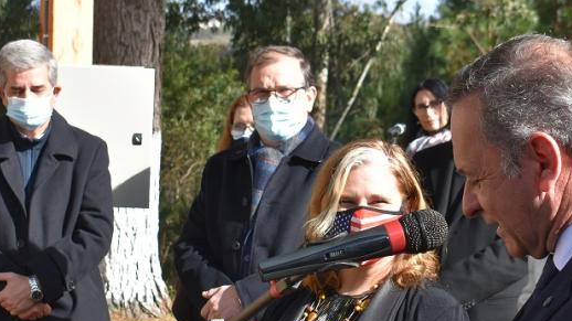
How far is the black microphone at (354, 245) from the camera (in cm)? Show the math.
Edge pixels: (261, 263), (447, 226)
Physical size parallel to the image plane ≈ 36.3 cm
Size in the image = sqrt((447 - 261)^2 + (263 - 226)^2) = 190 px
Focal length ≈ 1090 px
Distance from the camera = focal length * physical size / size in the image = 1090 * 36.3 / 190 = 208.2 cm
